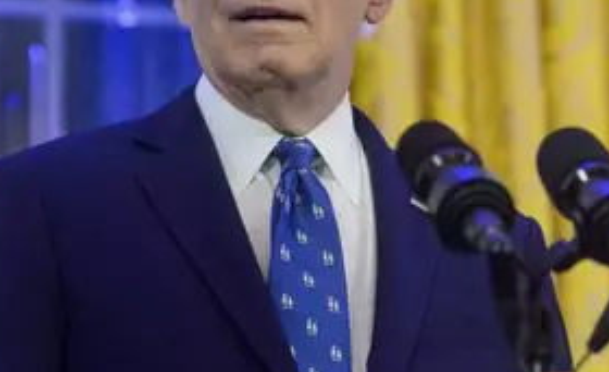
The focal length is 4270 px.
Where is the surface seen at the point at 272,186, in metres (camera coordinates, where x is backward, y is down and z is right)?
(-4.04, 0.00, -0.03)

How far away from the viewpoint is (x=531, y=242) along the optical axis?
3051 millimetres

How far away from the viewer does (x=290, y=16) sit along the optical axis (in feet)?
13.3

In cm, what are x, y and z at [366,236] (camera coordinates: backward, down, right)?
(-408, 5, 6)

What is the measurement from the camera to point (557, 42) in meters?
5.92

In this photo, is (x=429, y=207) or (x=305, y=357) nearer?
(x=429, y=207)

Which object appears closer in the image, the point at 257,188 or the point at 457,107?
the point at 257,188

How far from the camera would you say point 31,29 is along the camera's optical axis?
248 inches

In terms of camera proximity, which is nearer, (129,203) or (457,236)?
(457,236)

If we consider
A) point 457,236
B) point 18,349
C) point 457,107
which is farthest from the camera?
point 457,107

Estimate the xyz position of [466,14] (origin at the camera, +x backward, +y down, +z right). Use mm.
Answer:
(-5919, -238, 224)

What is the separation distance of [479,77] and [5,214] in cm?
213

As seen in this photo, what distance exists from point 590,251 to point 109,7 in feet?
11.4

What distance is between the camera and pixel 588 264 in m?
5.79

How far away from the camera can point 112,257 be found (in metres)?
3.80

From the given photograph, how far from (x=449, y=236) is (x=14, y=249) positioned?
943mm

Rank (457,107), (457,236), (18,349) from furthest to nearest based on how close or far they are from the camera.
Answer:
(457,107)
(18,349)
(457,236)

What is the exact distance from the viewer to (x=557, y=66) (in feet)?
19.4

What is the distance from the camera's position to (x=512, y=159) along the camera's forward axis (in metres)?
5.78

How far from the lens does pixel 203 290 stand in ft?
12.3

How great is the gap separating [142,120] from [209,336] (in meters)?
0.45

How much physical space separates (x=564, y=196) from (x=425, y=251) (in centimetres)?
99

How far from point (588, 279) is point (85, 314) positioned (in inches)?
82.7
